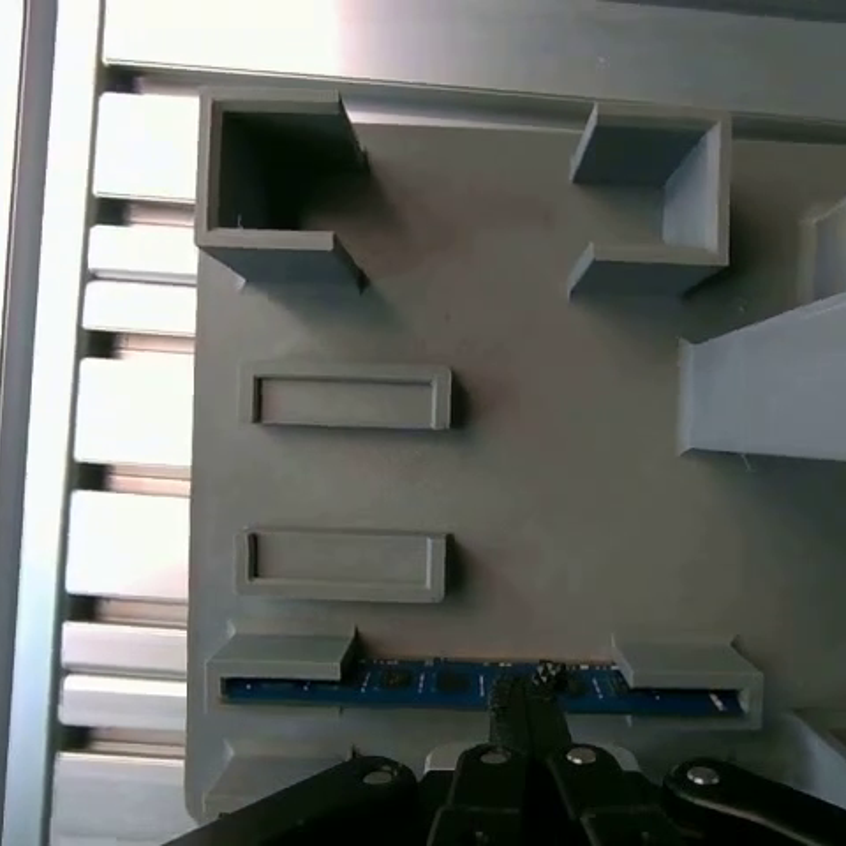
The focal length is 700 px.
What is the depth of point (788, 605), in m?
0.206
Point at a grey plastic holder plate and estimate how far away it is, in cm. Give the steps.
Position in the image: (594, 536)
Edge pixels: (550, 656), (575, 133)
Apparent size = √((575 - 550)² + (656 - 133)²) = 524 px
True size ≈ 15.3 cm
Distance = focal length × true size / apparent size = 700 × 15.3 / 524 = 20.4 cm
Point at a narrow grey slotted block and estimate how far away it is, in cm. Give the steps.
Position in the image: (281, 563)
Edge pixels: (238, 561), (443, 569)
Apparent size = √((443 - 238)² + (569 - 561)²) = 205 px
True size ≈ 5.6 cm
Distance = focal length × true size / apparent size = 700 × 5.6 / 205 = 19.1 cm
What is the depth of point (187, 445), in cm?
20.7
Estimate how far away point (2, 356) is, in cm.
20.6
